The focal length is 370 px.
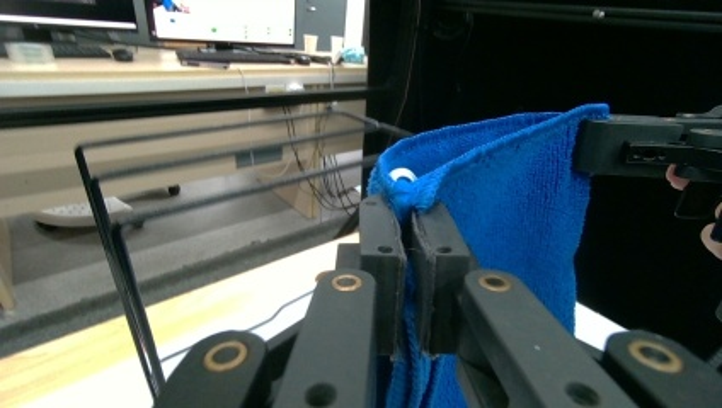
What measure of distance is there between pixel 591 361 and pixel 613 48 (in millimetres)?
1243

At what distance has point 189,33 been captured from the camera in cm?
151.9

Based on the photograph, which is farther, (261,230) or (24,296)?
(261,230)

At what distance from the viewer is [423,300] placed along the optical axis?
8.1 centimetres

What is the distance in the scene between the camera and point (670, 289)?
1008 mm

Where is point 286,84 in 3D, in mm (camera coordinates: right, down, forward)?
(-300, -484, 1483)

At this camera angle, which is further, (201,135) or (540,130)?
(201,135)

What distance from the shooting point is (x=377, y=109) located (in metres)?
1.509

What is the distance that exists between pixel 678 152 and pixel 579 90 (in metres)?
1.137

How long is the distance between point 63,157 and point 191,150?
1.256 ft

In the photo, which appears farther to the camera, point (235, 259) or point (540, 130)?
point (235, 259)

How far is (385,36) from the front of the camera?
1.359 m

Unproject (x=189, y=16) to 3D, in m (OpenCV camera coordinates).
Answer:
(-0.699, -0.767, 1.492)

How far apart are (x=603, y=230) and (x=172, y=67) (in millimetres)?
1499

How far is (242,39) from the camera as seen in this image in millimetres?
1648

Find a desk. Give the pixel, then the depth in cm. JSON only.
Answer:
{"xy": [128, 72], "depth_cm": 114.8}

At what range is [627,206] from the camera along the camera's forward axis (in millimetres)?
1046

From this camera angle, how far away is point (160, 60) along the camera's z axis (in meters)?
1.347
